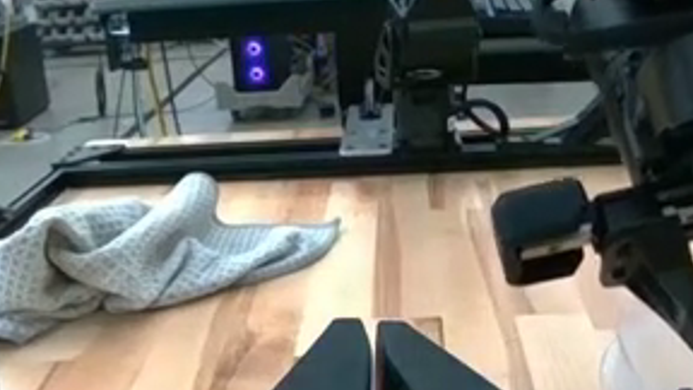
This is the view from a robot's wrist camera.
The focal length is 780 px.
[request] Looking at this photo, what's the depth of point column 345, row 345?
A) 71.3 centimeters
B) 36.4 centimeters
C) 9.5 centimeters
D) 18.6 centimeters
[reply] C
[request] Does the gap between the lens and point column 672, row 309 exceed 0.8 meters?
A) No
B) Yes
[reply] A
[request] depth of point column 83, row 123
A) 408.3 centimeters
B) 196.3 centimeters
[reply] A
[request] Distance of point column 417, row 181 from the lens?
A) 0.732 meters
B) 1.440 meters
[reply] A
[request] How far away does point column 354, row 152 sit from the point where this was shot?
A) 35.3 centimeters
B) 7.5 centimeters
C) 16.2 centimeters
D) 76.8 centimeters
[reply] D
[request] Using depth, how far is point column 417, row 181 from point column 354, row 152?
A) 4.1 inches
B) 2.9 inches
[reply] B
